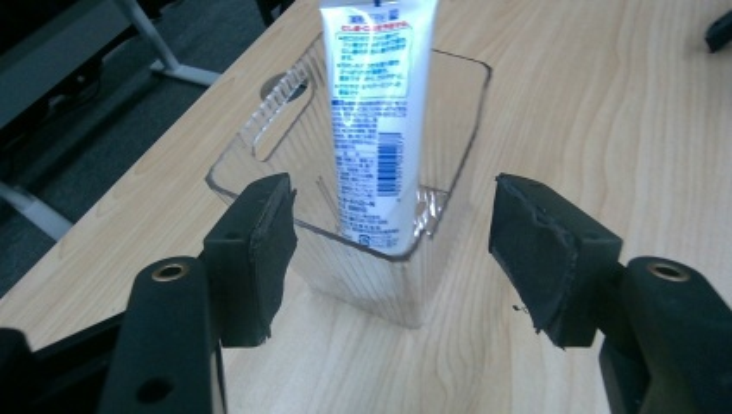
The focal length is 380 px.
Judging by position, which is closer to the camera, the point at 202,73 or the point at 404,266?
the point at 404,266

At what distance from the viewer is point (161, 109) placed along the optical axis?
1.463m

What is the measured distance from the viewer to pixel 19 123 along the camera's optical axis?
145.4cm

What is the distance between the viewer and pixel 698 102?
26.6 centimetres

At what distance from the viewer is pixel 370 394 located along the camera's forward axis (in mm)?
203

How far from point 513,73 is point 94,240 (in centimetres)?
37.8

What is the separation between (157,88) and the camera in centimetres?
154.5

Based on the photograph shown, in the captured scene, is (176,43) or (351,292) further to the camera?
(176,43)

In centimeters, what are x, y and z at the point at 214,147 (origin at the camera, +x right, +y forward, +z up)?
(-13.6, 34.1, 5.4)

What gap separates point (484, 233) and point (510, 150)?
0.074 m

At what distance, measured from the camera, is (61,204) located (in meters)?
1.267

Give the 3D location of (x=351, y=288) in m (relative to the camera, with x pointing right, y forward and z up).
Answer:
(-0.007, 0.197, -0.044)

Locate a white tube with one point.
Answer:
(372, 121)

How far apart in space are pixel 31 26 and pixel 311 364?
5.263 ft

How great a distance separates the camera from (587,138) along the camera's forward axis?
10.50 inches

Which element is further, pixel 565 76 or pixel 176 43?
pixel 176 43

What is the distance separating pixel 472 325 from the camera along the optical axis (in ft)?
0.700

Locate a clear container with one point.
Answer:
(448, 163)
